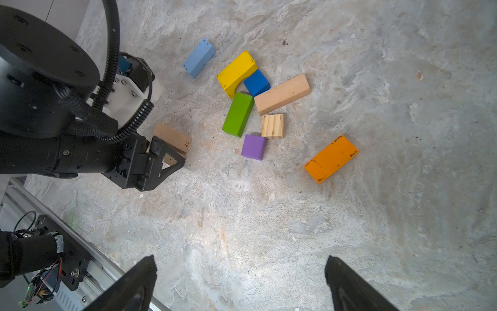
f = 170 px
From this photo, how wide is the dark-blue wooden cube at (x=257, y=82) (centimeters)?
Roughly 3.1 cm.
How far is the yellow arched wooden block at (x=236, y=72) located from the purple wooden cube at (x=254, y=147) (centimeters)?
Roughly 11.0 cm.
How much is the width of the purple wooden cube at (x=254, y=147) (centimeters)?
Roughly 3.2 cm.
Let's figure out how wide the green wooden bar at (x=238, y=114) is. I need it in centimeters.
Roughly 3.3 cm.
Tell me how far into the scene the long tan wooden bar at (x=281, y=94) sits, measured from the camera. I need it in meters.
Roughly 0.248 m.
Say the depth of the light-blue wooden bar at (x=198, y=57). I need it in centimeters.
Roughly 30.8 cm.
